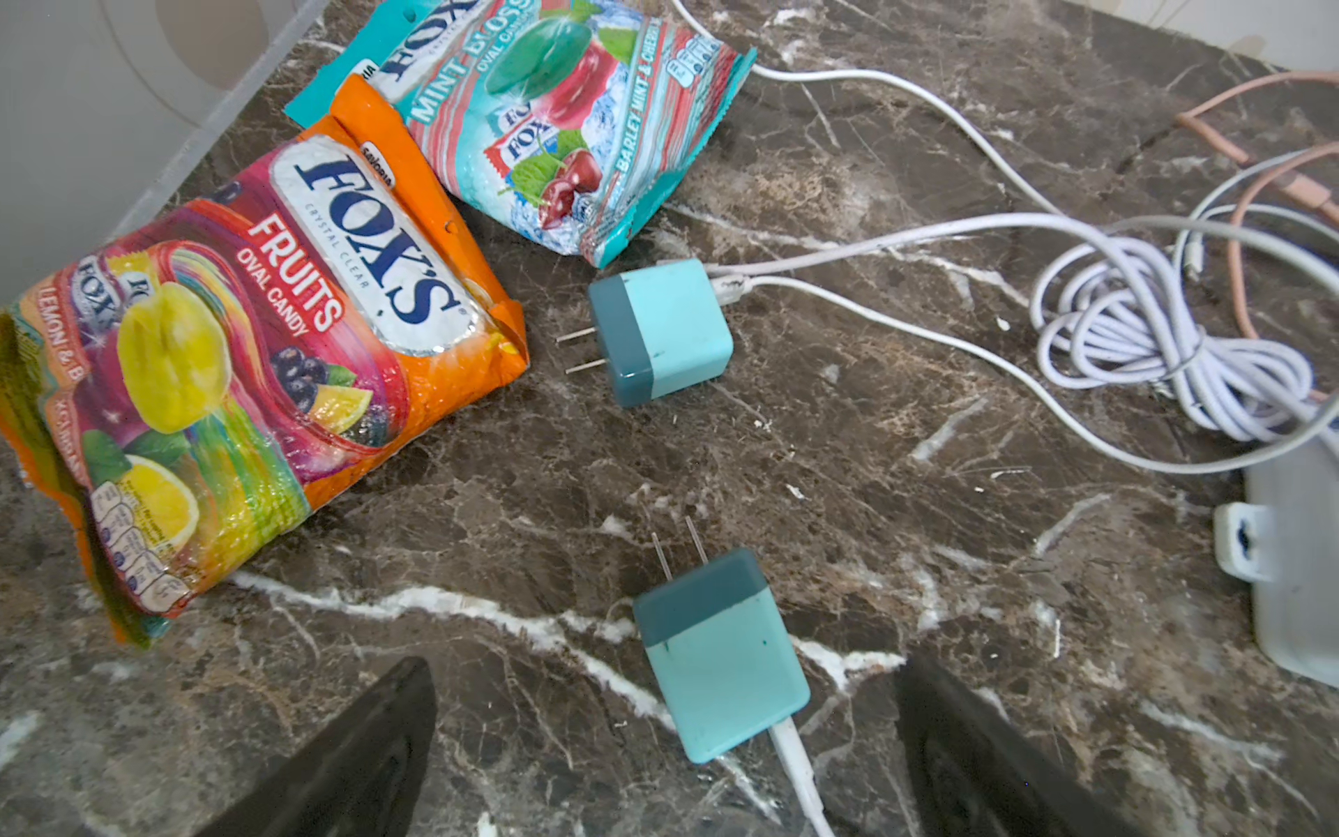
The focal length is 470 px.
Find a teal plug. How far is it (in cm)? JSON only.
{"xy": [662, 333], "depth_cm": 16.5}
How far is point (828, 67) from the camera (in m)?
0.25
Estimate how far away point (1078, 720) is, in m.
0.16
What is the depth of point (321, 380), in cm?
15.1
